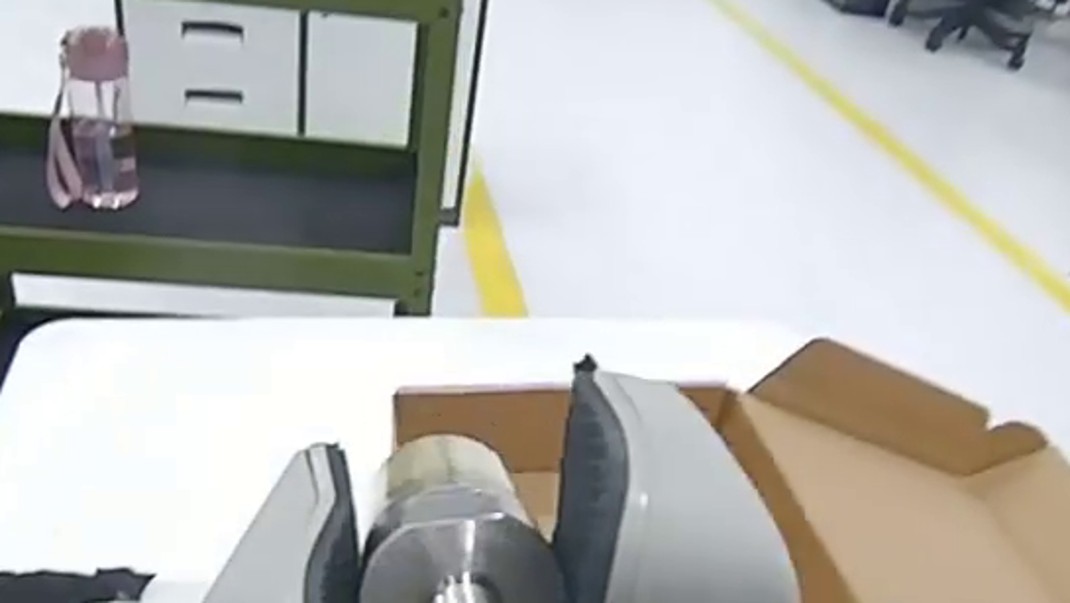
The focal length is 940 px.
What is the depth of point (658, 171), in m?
2.341
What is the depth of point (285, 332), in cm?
69.3
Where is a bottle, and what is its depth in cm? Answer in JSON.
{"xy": [91, 167], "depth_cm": 116.8}
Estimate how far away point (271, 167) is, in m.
1.294
